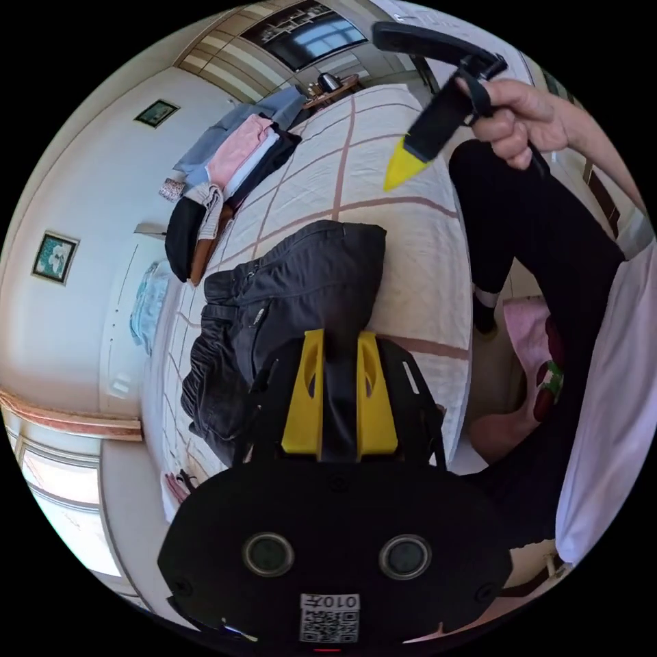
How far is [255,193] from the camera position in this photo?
19.04 inches

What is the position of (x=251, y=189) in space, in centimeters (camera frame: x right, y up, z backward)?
(-26.0, 48.2, -49.7)

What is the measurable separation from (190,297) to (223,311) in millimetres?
541

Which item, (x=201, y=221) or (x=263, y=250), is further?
(x=201, y=221)

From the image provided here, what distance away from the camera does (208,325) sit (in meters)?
0.277

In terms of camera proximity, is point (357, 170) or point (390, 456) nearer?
point (390, 456)

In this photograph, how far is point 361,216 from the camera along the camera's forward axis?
0.772ft

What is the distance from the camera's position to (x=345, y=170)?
27.1 cm

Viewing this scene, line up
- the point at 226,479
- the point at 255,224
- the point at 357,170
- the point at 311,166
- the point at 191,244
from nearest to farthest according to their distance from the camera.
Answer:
the point at 226,479 < the point at 357,170 < the point at 311,166 < the point at 255,224 < the point at 191,244

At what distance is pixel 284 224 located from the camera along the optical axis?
336 millimetres

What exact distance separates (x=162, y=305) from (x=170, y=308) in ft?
1.730

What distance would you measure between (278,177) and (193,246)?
0.360 metres

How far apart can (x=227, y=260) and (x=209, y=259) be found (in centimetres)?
18.7

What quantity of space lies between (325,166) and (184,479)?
922 mm

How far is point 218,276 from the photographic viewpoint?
0.286 metres

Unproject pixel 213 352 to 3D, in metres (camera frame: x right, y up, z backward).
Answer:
(-0.179, -0.026, -0.265)

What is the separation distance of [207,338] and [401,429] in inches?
12.22

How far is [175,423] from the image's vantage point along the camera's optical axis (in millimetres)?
543

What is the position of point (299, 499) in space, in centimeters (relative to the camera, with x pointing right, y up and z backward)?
(-0.9, -4.6, -4.2)

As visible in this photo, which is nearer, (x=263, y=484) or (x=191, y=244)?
(x=263, y=484)

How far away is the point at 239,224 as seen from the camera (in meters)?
0.483

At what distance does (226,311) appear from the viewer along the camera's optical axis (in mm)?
266

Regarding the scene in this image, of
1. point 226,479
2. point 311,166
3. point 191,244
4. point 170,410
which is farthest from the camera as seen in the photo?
point 170,410
